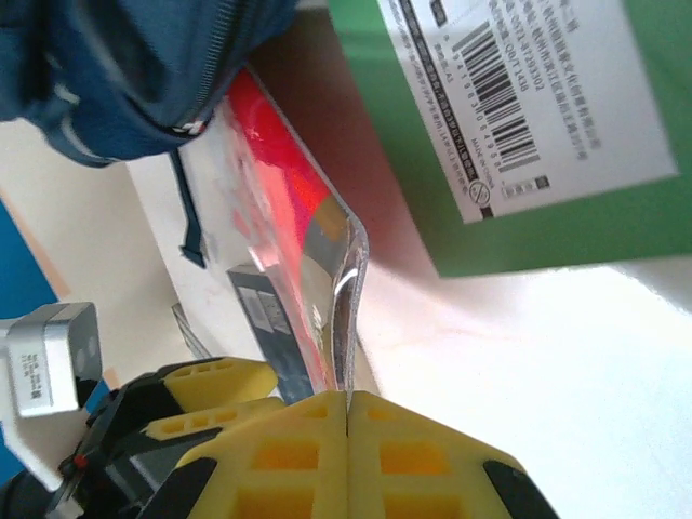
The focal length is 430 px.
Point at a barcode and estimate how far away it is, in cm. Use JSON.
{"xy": [501, 107], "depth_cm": 7.5}
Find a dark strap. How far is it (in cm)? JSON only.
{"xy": [190, 249], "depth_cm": 34.6}
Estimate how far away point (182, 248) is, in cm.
35.1
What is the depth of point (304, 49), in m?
0.138
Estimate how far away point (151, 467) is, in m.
0.178
